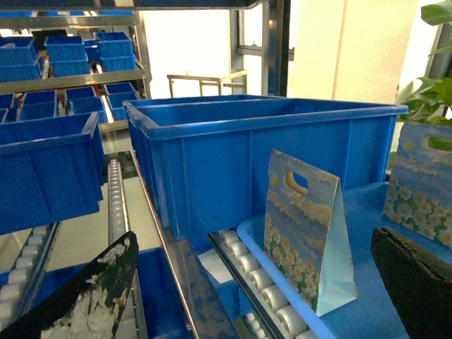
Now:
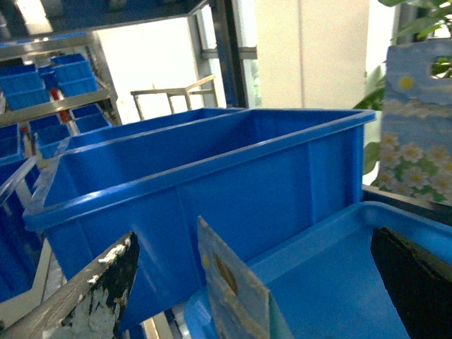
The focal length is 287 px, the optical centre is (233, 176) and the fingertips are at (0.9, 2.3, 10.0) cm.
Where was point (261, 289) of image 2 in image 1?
[333, 178]
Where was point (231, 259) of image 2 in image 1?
[305, 168]
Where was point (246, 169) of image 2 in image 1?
[301, 130]
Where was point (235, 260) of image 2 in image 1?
[309, 167]
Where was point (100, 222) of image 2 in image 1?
[195, 145]
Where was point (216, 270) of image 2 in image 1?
[284, 184]
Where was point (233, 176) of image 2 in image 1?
[290, 134]
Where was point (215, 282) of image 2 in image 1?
[282, 193]
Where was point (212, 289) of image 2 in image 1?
[277, 201]
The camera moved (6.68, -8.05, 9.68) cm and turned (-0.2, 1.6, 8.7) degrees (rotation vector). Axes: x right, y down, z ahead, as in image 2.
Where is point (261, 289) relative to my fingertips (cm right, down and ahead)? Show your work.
Match in image 1: (333, 178)
Lens distortion: small
Without the rotation = (333, 178) rotated by (0.2, -1.6, -8.7) degrees = (323, 163)
Shift in y = 163 - 289 = -126 px
Pixels from centre = 163 - 176 = -13 px
Depth = (focal length * move down - pixels from centre * move ahead) / shift = (287 * (-8.05) - (-13) * 9.68) / (-126) = (-2310.35 - (-125.84)) / (-126) = -2184.51 / (-126) = 17.3 cm
Right of the camera = (x - centre x) * depth / focal length = (261 - 233) * 17.3 / 287 = 1.7 cm
Down from the camera = (y - centre y) * depth / focal length = (289 - 176) * 17.3 / 287 = 6.8 cm
From the fingertips = (right, down, depth) - fingertips = (1.7, 6.8, 17.3) - (0.9, 2.3, 10.0) = (0.8, 4.5, 7.3) cm
Would the fingertips close on that exact spot? no
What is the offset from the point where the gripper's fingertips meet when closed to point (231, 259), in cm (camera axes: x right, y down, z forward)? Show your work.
Match in image 1: (305, 168)
Lens distortion: small
Without the rotation = (305, 168) rotated by (0.2, -1.6, -8.7) degrees = (294, 157)
Shift in y = 157 - 259 = -102 px
Pixels from centre = 157 - 176 = -19 px
Depth = (focal length * move down - pixels from centre * move ahead) / shift = (287 * (-8.05) - (-19) * 9.68) / (-102) = (-2310.35 - (-183.92)) / (-102) = -2126.43 / (-102) = 20.8 cm
Right of the camera = (x - centre x) * depth / focal length = (231 - 233) * 20.8 / 287 = -0.1 cm
Down from the camera = (y - centre y) * depth / focal length = (259 - 176) * 20.8 / 287 = 6.0 cm
From the fingertips = (right, down, depth) - fingertips = (-0.1, 6.0, 20.8) - (0.9, 2.3, 10.0) = (-1.0, 3.7, 10.8) cm
Would the fingertips close on that exact spot? no
